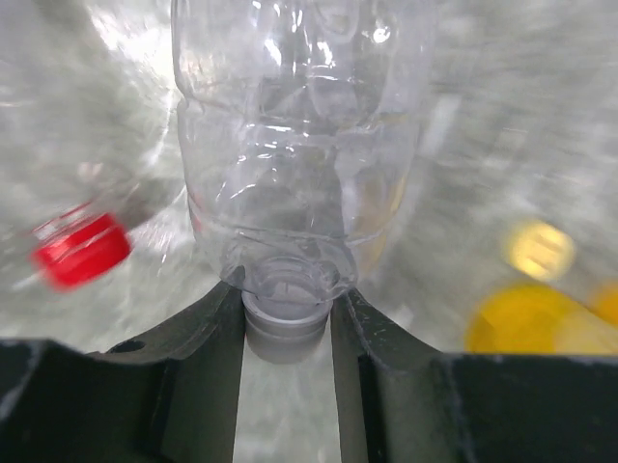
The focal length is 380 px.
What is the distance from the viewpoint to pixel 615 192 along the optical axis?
0.21 meters

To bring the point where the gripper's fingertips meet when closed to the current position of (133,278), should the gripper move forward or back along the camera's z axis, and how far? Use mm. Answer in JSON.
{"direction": "forward", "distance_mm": 36}

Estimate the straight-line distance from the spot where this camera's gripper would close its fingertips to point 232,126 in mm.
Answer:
72

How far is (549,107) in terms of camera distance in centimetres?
19.1

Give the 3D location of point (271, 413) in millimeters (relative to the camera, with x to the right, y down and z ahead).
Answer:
(-21, 107, 224)

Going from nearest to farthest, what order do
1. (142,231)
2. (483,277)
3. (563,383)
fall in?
1. (563,383)
2. (142,231)
3. (483,277)

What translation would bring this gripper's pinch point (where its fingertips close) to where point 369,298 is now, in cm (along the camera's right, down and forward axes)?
(4.0, 1.8, 6.0)

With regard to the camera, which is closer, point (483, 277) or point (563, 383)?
point (563, 383)

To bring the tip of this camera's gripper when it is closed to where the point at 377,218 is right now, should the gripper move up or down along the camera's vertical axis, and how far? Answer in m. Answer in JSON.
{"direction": "up", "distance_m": 0.026}

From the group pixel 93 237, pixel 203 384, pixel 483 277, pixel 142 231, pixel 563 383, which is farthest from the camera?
pixel 483 277

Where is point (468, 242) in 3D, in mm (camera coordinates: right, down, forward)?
(89, 5, 208)

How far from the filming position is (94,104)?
0.16 m

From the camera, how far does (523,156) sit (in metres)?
0.20

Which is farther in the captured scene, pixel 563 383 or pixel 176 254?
pixel 176 254

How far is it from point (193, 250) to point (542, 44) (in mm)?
196

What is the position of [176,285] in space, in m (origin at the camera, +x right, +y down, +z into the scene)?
(-0.066, 0.026, 0.190)

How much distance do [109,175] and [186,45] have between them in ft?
0.22

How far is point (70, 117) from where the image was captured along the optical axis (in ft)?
0.52

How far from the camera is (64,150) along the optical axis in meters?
0.16

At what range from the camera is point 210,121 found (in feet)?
0.54

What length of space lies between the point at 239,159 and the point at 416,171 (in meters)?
0.09

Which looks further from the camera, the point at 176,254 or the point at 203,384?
the point at 176,254

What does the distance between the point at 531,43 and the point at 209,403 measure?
0.677ft

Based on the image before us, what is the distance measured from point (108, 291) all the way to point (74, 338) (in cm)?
3.2

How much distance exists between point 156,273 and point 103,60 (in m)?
0.10

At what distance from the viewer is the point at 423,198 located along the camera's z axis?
19.6cm

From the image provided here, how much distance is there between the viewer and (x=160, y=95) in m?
0.16
